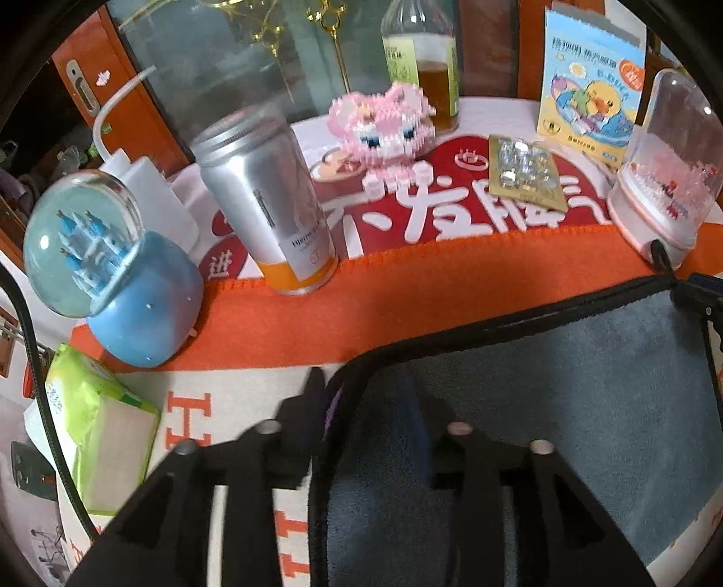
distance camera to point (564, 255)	158 millimetres
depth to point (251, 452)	63 millimetres
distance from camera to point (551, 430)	102 millimetres
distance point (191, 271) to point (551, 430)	247 millimetres
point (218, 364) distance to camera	167 millimetres
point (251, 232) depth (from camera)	137 millimetres
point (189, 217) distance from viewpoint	236 millimetres
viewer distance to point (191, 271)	179 millimetres
